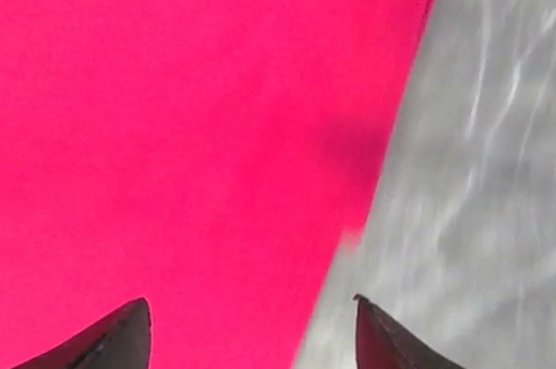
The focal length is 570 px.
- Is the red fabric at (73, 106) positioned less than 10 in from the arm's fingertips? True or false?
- True
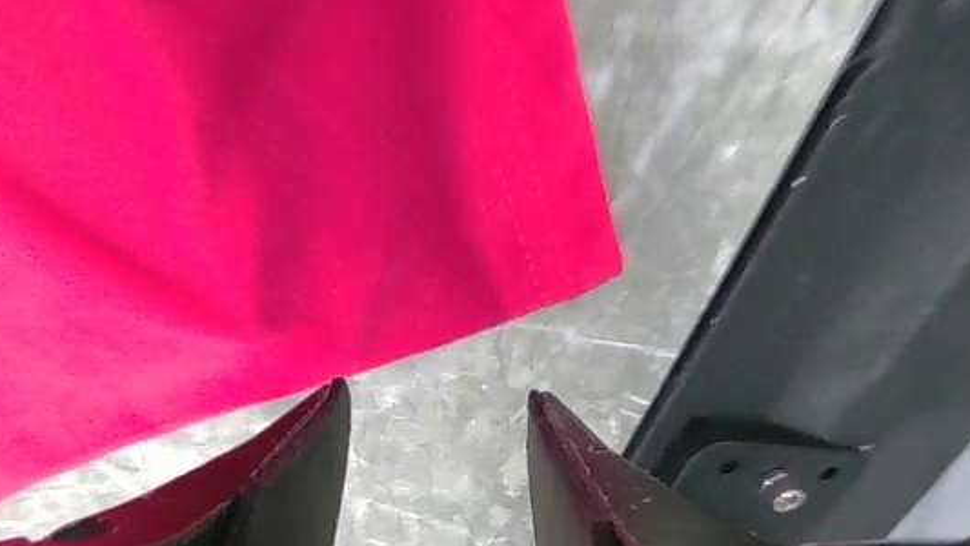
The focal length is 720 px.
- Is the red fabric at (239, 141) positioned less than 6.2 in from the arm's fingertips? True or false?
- True
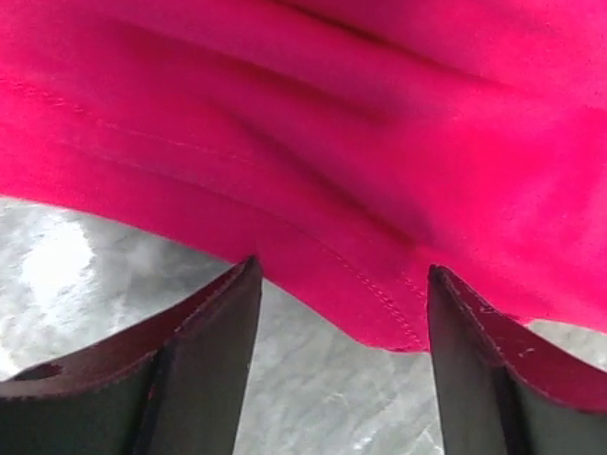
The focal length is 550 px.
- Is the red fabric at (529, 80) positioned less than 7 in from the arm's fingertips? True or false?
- True
